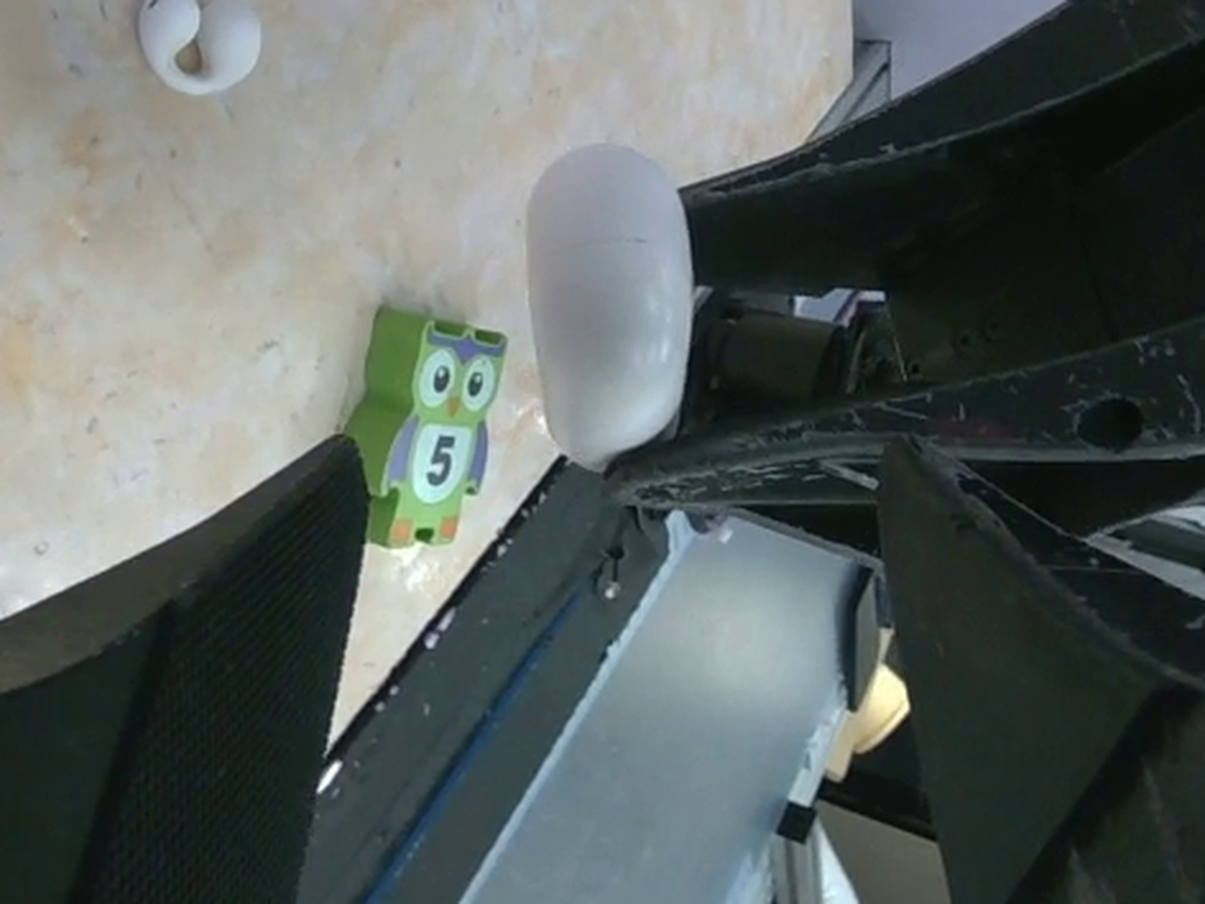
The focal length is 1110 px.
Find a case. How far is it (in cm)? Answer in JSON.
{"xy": [606, 305], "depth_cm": 16.0}
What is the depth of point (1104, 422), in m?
0.16
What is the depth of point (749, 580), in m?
0.69
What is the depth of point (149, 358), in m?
0.26
